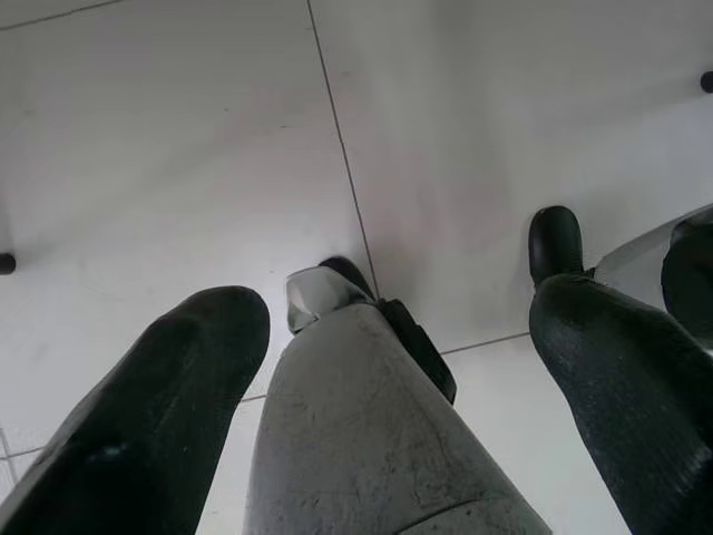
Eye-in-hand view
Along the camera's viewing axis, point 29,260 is 0.612 metres out.
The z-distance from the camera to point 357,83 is 0.587 metres.
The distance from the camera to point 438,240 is 0.606 metres.
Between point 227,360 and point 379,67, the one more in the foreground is point 227,360.
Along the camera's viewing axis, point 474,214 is 0.601 metres out.
